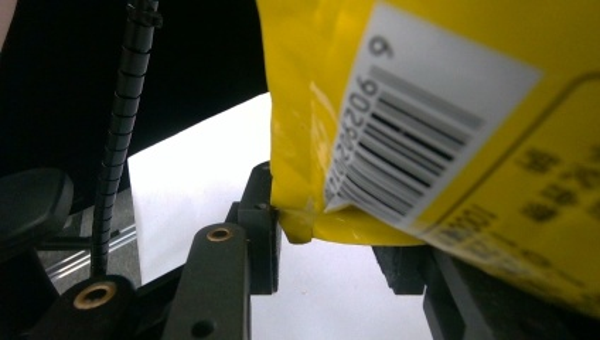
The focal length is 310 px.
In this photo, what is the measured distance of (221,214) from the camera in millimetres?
276

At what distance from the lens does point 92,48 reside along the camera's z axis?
2.682 ft

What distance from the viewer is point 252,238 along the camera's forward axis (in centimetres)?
8.0

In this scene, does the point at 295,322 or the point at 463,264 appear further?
the point at 295,322

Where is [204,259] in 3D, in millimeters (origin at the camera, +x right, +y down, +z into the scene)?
(-20, 19, 64)

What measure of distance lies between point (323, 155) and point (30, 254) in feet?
1.038

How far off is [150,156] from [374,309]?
298 mm

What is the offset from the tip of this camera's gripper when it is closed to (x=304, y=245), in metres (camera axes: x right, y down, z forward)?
(-0.005, 0.051, 0.122)

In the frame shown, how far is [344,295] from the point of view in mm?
203

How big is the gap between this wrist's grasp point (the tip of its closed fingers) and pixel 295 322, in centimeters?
12.7

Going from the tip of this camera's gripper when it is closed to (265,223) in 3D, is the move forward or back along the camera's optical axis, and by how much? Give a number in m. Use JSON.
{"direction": "back", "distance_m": 0.033}

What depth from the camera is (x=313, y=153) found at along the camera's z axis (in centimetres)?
8.4

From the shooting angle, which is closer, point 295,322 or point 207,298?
point 207,298

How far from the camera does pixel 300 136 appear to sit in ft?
0.275

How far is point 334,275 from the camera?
213mm

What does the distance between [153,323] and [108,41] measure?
976 mm

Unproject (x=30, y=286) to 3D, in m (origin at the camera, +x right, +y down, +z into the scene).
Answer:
(-0.242, 0.105, 0.275)

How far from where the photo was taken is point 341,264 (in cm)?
21.8

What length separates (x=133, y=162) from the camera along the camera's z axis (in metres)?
0.361

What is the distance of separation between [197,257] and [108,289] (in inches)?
0.68

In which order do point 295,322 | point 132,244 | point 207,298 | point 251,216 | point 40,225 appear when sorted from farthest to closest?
point 132,244 > point 40,225 > point 295,322 > point 251,216 > point 207,298

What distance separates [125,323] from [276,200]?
0.136 feet

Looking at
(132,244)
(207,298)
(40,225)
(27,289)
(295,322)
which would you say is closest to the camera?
(207,298)

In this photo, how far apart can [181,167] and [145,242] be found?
0.296 ft

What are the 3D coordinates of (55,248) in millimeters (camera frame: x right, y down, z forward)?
(-919, 298, 1151)

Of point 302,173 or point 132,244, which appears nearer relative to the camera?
point 302,173

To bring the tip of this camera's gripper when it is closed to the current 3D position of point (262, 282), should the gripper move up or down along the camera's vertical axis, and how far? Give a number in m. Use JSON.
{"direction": "down", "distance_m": 0.024}
